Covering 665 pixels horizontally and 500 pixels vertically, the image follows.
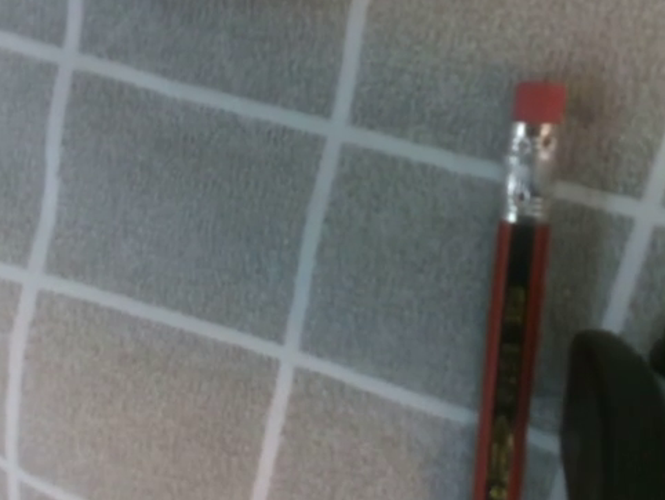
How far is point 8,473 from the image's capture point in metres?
0.17

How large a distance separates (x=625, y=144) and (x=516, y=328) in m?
0.03

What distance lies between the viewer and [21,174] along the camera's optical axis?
156mm

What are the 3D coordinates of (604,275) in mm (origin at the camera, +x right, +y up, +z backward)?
(42, -4, -126)

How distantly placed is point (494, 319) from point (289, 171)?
0.04 meters

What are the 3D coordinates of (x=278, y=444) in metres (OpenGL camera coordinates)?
(-0.010, -0.035, -0.152)

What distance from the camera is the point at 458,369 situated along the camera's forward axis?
13.7 cm

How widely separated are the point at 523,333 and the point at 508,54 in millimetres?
42

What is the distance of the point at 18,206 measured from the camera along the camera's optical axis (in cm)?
15.8

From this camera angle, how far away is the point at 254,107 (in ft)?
0.46

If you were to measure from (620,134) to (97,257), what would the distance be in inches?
3.68

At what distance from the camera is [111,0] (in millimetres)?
143

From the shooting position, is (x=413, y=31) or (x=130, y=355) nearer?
(x=413, y=31)

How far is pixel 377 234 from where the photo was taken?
13.7 centimetres

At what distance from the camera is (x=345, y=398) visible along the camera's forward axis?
0.477 feet

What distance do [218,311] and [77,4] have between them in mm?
58

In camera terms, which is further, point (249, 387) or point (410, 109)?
point (249, 387)

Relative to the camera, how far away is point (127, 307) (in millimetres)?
155

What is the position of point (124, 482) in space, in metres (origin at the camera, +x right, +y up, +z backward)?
(-0.040, -0.045, -0.164)

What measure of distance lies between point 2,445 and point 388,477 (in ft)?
0.26
